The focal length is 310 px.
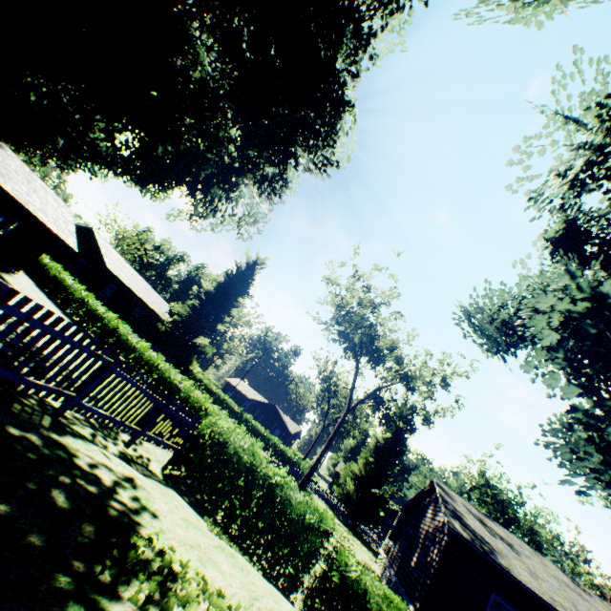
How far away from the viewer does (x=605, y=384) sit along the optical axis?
30.4 feet

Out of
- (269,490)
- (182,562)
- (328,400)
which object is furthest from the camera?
(328,400)

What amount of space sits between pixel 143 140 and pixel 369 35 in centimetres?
1306

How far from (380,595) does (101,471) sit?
23.0ft

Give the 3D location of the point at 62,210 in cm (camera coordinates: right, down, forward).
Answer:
(-1834, -717, 2306)

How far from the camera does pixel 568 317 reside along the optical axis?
1000cm

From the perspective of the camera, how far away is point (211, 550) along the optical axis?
4789mm

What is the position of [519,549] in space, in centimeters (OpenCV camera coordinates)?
(1073, 1221, 1530)

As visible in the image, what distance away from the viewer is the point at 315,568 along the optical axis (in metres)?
12.1

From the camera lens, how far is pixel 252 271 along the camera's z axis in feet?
144

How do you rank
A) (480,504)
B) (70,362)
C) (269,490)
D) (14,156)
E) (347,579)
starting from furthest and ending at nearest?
(480,504), (14,156), (269,490), (347,579), (70,362)

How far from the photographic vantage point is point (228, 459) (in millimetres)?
9367

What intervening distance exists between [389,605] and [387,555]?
19.5 m

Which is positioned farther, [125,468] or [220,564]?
[125,468]

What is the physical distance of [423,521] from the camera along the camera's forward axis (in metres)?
18.4

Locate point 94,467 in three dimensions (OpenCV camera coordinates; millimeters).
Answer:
(-3052, 2346, 4430)

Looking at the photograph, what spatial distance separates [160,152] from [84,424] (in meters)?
19.2

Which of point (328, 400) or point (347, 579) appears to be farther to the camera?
point (328, 400)

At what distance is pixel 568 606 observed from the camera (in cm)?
1191

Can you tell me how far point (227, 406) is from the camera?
141ft

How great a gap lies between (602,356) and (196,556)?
36.7 ft

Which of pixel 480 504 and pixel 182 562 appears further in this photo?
pixel 480 504

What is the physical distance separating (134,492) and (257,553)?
529 centimetres
